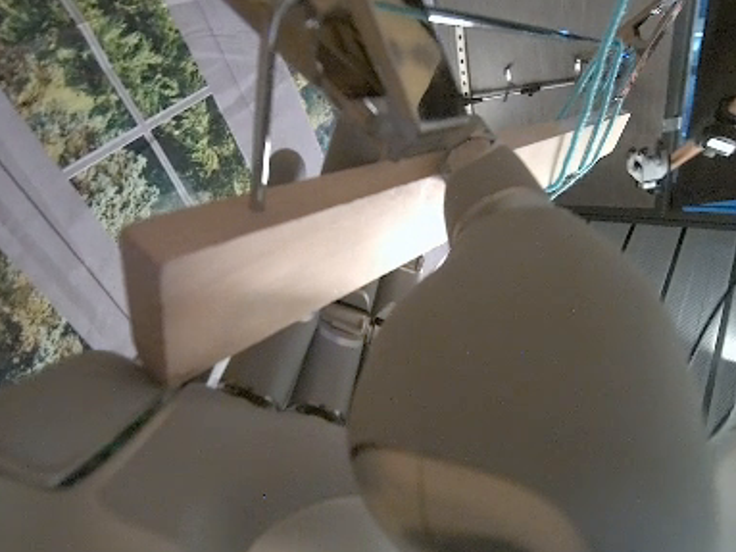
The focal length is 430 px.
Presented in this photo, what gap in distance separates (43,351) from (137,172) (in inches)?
9.44

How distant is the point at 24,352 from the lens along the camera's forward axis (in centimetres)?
50.7

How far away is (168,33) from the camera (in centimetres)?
59.9

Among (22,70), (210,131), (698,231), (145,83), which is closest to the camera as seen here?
(22,70)

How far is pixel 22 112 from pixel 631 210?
2.170m

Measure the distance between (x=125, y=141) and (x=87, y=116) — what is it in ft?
0.154

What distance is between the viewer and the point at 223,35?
66.0 centimetres

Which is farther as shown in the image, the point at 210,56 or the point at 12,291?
the point at 210,56

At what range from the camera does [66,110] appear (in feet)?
1.697

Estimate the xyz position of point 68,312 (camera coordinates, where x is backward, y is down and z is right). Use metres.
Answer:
(-0.536, 0.044, -0.378)

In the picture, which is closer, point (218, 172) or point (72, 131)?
point (72, 131)

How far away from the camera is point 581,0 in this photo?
169.6cm

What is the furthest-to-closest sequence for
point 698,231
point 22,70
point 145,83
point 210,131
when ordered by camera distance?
point 698,231
point 210,131
point 145,83
point 22,70

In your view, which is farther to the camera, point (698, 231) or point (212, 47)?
point (698, 231)

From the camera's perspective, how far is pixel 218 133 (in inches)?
26.09

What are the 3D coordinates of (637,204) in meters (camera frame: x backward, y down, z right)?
(-1.954, -0.288, 1.211)

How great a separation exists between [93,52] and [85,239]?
0.207 meters

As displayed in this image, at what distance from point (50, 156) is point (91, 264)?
12.3 centimetres

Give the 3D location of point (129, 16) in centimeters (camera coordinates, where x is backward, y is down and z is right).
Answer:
(-56.2, -29.9, -30.0)

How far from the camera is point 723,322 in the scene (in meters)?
1.486

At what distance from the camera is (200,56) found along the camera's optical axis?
0.635 meters

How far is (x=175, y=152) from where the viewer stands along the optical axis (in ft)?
2.028

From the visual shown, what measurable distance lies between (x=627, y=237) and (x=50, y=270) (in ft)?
6.942
